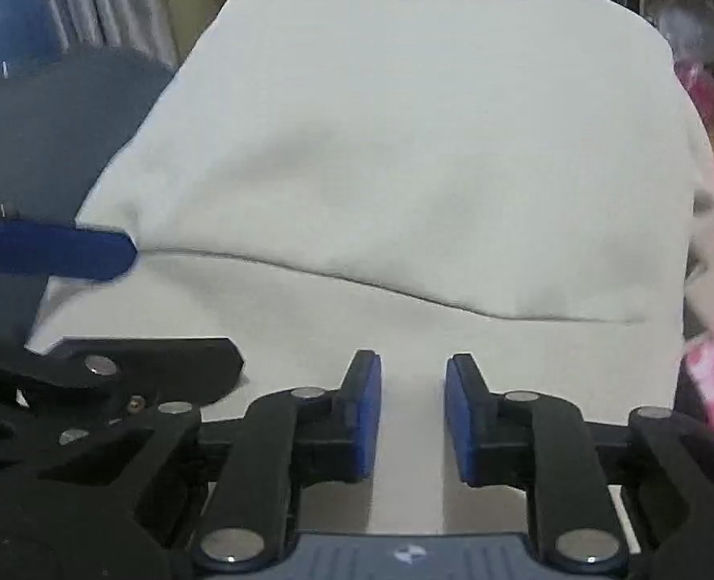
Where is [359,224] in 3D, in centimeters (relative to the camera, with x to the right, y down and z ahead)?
(0.1, -2.1, 19.2)

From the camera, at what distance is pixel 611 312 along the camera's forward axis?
0.18 m

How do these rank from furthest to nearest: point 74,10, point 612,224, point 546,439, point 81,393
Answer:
1. point 74,10
2. point 612,224
3. point 81,393
4. point 546,439

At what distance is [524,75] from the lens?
0.748 feet

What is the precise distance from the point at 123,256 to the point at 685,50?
1.57 meters

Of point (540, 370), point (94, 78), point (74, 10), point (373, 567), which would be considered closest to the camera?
point (373, 567)

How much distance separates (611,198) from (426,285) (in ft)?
0.24

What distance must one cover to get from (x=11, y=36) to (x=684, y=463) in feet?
4.28

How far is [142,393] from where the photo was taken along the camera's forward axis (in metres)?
0.14

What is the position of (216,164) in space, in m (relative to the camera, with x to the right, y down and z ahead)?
(-0.051, -0.044, 0.211)

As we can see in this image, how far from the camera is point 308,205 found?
0.20 meters

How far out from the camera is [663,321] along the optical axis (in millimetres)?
174

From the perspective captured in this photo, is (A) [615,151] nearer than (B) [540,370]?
No

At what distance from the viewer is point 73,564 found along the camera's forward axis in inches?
2.11

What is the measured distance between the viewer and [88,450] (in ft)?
0.25

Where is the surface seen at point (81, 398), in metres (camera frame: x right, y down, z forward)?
(-0.058, 0.024, 0.117)

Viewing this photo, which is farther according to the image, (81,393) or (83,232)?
(83,232)

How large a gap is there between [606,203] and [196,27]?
1534mm

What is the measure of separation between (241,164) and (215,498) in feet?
0.52

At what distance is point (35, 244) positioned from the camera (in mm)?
176

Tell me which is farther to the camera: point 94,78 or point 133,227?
point 94,78

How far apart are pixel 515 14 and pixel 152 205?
0.17 m

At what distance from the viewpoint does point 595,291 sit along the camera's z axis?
179mm
